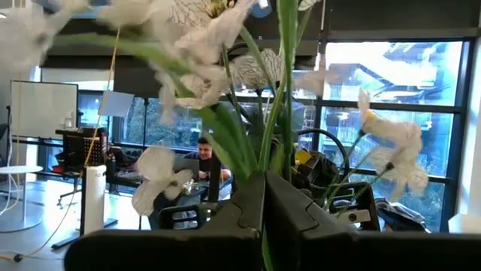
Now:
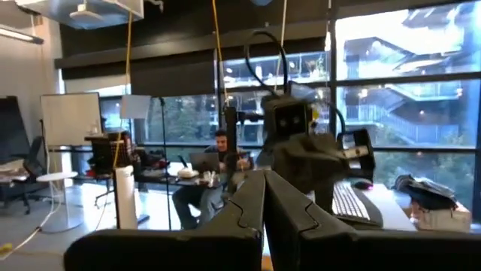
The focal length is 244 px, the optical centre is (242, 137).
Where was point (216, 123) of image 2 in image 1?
[198, 130]
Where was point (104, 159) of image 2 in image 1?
[75, 155]
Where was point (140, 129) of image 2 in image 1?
[118, 127]
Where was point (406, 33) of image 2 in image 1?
[386, 64]
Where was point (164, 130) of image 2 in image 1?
[144, 131]
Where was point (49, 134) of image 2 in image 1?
[15, 123]
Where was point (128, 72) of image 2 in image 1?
[113, 68]
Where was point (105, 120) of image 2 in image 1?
[81, 115]
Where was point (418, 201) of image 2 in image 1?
[391, 225]
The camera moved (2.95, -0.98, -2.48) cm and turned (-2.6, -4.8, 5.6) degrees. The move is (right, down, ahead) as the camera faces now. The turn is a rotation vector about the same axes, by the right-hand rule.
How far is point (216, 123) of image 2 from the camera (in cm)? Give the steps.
In image 1: (198, 130)
Lens distortion: small
Corrected for the turn = (198, 130) rotated by (2.6, 4.8, -5.6) degrees = (218, 122)
Shift in x = 218 − 216 = 2 px, too small to triangulate
Depth by eye ≈ 348.5 cm
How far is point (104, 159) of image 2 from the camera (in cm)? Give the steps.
In image 1: (75, 155)
Lens distortion: small
Corrected for the turn = (75, 155) rotated by (2.6, 4.8, -5.6) degrees = (106, 158)
Shift in x = 106 − 104 = 2 px, too small to triangulate
Depth by eye ≈ 230.7 cm
